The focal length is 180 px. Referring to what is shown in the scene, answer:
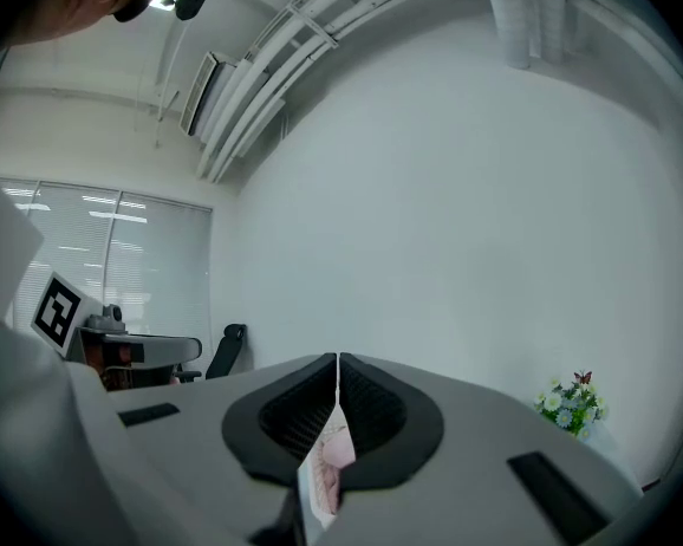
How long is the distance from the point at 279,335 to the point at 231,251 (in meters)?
1.302

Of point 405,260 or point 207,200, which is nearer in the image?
point 405,260

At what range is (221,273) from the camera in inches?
70.28

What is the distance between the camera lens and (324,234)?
949 millimetres

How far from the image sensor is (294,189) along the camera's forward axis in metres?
1.154

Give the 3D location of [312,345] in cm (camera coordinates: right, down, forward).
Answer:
(-16.3, 41.6, 98.0)

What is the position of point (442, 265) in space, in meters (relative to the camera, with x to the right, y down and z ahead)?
(0.349, -0.024, 0.576)

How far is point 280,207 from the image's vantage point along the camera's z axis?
1.260 meters

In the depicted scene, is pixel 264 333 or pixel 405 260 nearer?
pixel 405 260

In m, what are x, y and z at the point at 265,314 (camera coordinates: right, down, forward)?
(-0.601, 0.338, 1.341)

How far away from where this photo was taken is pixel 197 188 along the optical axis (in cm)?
165.9

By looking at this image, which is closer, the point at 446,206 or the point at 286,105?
the point at 446,206

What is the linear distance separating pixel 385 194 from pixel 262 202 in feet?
4.008

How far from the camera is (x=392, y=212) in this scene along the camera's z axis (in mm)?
699

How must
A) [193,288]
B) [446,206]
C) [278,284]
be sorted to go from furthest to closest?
[193,288], [278,284], [446,206]

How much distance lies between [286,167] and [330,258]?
920 mm

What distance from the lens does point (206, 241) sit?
1718 millimetres

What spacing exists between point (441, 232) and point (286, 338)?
108.7 cm

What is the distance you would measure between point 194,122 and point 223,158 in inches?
19.54

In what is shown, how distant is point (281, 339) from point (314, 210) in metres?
0.892

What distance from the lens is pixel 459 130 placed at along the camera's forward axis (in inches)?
19.98

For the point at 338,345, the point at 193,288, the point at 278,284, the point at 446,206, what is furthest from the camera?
the point at 193,288

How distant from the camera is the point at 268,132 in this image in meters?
1.593
